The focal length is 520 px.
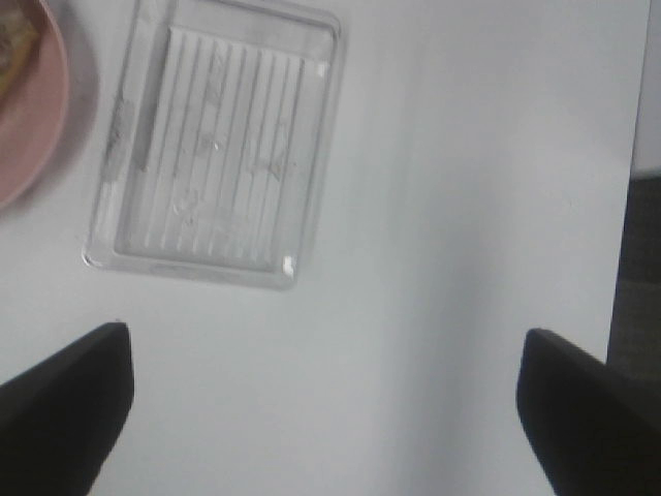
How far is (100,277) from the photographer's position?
14.13 inches

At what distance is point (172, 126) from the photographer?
1.216 ft

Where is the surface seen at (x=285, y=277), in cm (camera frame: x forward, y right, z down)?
(38.6, -3.4, 3.6)

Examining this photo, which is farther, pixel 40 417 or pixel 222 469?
pixel 222 469

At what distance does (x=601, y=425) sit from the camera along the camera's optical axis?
9.1 centimetres

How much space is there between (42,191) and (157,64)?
11.8 centimetres

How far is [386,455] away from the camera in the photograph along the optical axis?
40.1 centimetres

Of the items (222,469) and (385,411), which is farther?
(385,411)

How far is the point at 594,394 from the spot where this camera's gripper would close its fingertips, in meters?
0.054

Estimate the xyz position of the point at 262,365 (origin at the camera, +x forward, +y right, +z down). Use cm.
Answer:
(38.2, -5.0, 10.1)

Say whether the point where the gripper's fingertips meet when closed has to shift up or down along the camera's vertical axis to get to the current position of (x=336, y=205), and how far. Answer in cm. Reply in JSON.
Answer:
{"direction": "up", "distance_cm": 5.0}

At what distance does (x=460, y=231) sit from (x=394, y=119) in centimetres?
10.5

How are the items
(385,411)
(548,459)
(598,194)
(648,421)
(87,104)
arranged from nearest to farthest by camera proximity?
(648,421), (548,459), (87,104), (385,411), (598,194)

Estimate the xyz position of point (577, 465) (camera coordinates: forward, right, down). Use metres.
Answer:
(0.099, 0.047, 0.045)

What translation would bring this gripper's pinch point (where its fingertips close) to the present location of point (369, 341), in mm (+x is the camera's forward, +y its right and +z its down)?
(279, 30, 56)

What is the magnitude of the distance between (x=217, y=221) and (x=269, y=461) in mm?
180

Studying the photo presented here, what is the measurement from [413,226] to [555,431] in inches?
12.06

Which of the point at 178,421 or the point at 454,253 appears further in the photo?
the point at 454,253

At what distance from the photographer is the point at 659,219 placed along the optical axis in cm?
120.9

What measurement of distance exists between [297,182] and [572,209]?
9.29 inches

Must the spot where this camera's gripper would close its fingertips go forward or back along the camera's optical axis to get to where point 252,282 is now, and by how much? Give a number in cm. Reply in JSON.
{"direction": "forward", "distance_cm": 26.0}

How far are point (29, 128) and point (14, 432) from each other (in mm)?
326

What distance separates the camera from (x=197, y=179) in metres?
0.373

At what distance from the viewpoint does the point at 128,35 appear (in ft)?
1.204

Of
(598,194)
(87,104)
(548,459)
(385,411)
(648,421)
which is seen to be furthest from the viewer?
(598,194)

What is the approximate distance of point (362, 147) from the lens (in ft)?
1.317

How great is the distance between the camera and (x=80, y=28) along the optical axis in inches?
14.18
